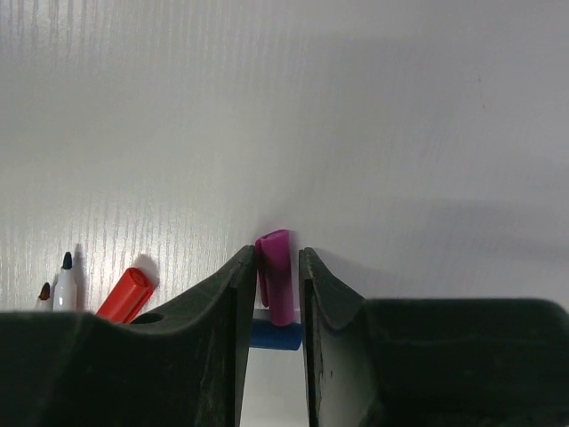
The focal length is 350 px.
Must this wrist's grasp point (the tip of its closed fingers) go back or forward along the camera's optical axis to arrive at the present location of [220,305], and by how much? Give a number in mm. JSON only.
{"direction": "back", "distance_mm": 64}

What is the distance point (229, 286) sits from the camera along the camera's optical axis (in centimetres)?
9.8

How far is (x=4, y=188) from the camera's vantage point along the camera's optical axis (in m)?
0.136

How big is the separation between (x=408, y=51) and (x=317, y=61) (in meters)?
0.036

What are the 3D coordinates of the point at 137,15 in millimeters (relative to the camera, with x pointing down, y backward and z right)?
(-71, -125, -56)

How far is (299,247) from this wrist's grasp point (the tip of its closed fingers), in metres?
0.007

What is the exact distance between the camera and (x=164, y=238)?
0.146m

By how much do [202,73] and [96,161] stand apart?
0.054m

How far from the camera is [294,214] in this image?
0.149m

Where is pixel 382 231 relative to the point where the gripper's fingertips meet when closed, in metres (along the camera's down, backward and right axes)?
(-0.008, -0.004, 0.043)

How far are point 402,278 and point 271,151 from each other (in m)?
0.083

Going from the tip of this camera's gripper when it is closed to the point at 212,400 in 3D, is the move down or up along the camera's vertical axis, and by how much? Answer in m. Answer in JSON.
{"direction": "down", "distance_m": 0.023}

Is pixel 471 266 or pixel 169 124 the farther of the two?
pixel 471 266

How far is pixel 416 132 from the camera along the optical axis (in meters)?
0.144

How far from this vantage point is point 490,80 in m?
0.141

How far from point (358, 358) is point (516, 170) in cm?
15.3

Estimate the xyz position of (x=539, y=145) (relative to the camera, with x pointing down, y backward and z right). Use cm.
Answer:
(-2.8, -15.0, 10.8)

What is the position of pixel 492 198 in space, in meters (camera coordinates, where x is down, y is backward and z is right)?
(-0.005, -0.154, 0.089)

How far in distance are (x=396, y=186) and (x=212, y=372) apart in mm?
108

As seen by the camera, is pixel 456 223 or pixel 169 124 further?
pixel 456 223

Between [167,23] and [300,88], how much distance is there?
0.054 metres

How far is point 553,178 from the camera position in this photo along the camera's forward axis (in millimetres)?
154

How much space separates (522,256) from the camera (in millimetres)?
163

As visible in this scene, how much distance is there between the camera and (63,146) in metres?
0.134
